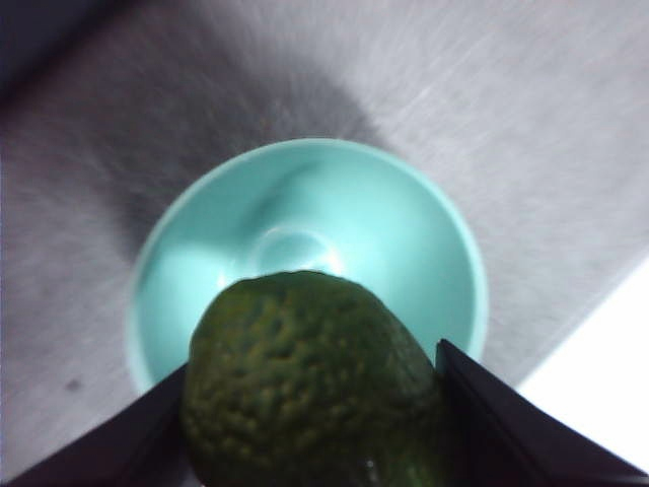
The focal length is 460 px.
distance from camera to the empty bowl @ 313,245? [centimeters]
20.9 cm from the camera.
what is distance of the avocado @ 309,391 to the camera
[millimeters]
It's roughly 74 mm from the lens.
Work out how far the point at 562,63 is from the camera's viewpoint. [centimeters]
It's 22.6 cm away.
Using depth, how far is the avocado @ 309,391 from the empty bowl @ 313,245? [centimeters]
approx 13.7 cm
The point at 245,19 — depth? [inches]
It's about 7.8 in away.
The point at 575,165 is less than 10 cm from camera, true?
No.
